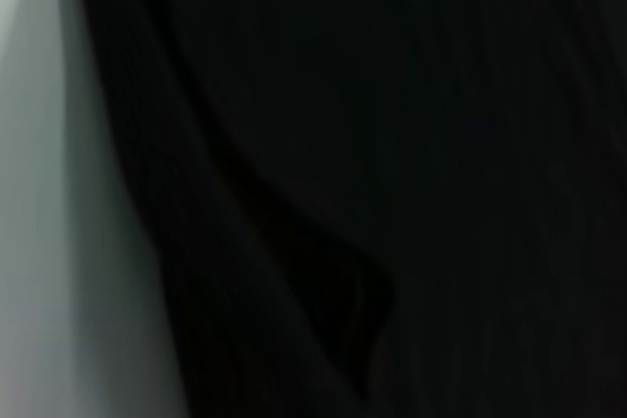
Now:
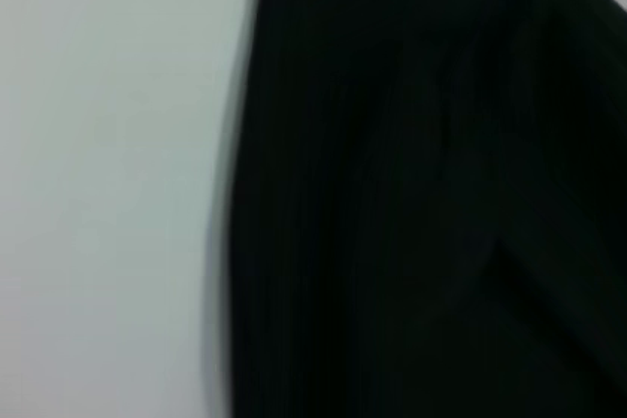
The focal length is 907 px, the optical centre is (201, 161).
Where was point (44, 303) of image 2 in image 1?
out of view
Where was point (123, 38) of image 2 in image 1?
out of view
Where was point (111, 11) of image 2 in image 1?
out of view
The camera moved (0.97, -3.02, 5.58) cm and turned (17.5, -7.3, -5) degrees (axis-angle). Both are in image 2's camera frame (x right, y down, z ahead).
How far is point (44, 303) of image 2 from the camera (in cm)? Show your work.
Same point in image 1: out of view, so can't triangulate
Depth ≈ 18.2 cm
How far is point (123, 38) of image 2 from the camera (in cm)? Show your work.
Same point in image 1: out of view, so can't triangulate
Depth ≈ 23.1 cm
